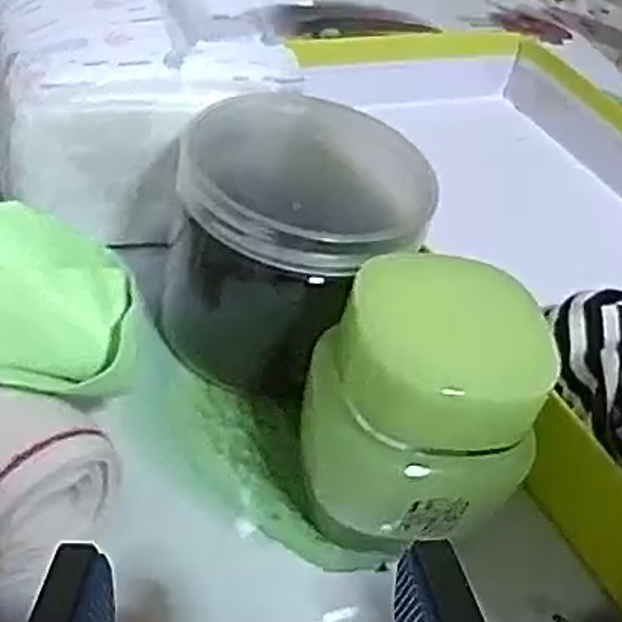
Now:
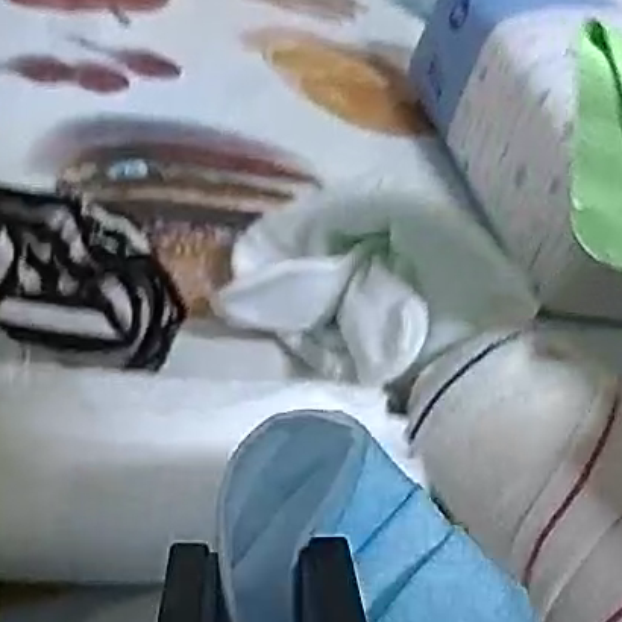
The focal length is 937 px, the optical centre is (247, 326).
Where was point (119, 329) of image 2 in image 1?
out of view
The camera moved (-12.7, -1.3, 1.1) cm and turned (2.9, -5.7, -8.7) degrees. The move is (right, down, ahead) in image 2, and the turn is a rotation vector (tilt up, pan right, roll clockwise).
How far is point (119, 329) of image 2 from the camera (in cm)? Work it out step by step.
Match in image 1: out of view, so can't triangulate
Depth by eye ≈ 21.2 cm
